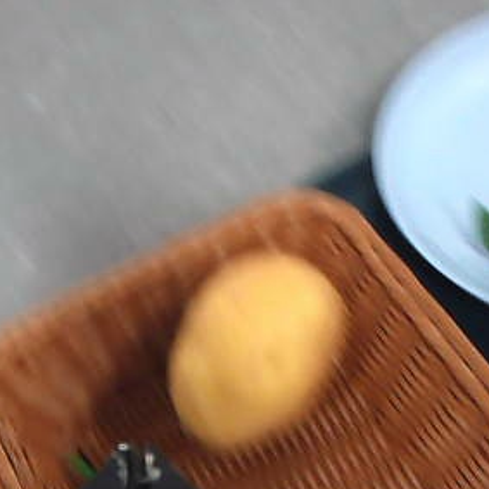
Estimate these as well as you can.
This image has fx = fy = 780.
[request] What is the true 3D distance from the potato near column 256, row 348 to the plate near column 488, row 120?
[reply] 218 mm
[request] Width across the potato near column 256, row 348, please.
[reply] 67 mm
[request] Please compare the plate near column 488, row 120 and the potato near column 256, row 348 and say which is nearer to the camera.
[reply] the potato
